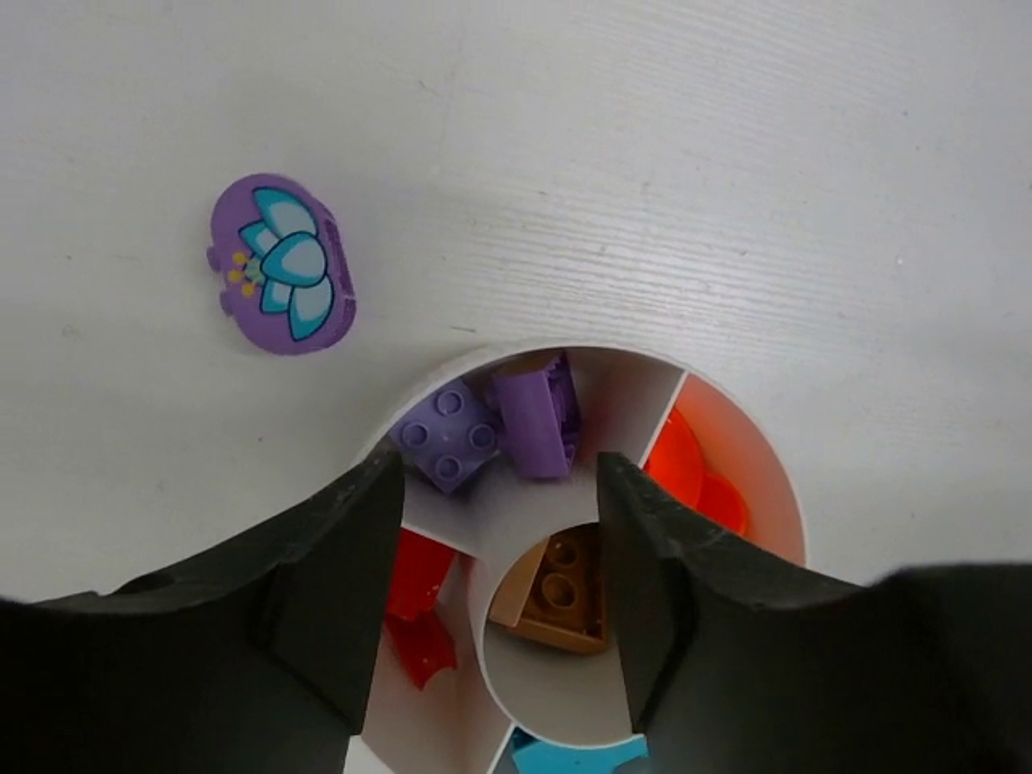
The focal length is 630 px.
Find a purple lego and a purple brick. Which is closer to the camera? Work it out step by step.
Purple lego: pixel (278, 250), depth ≈ 21.7 cm
Purple brick: pixel (539, 407), depth ≈ 18.2 cm
Depths: 18.2 < 21.7
Closer: purple brick
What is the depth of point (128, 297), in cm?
23.9
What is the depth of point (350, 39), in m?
0.242
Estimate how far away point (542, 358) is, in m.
0.188
